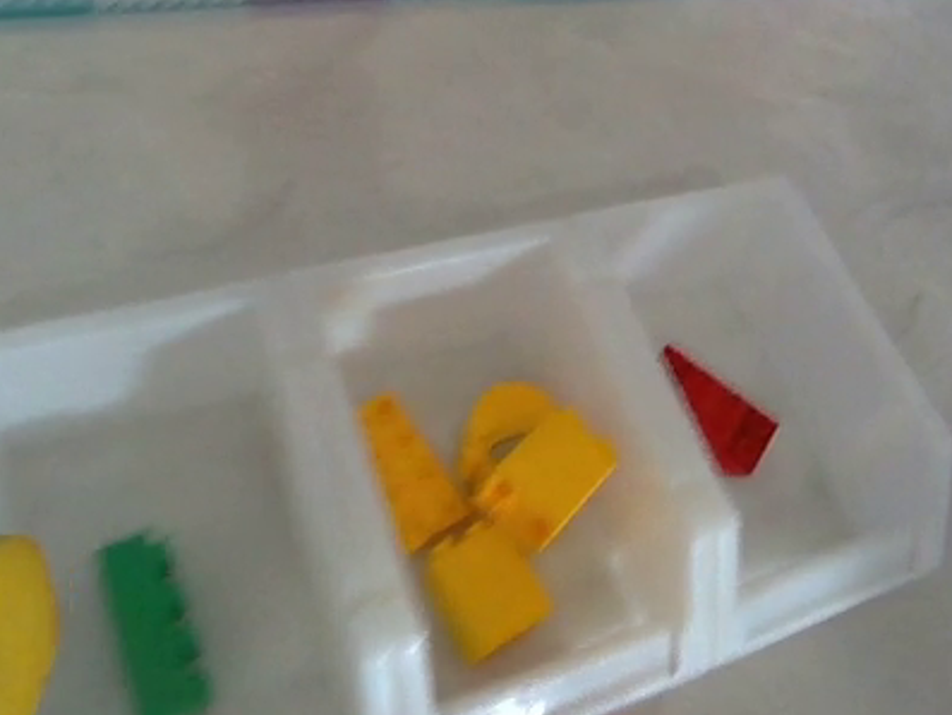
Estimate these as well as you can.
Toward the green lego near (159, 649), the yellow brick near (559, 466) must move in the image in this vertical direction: down.
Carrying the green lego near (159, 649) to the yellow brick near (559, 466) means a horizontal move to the right in the frame.
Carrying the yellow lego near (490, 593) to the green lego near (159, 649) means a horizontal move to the left in the frame.
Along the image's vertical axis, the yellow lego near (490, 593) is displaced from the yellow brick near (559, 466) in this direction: down.
